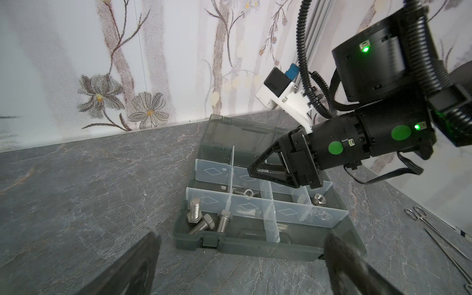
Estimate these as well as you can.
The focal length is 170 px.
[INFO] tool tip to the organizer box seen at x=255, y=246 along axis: 8.4 cm
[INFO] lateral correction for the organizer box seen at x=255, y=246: right
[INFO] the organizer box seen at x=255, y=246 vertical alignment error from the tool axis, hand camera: down 13.5 cm
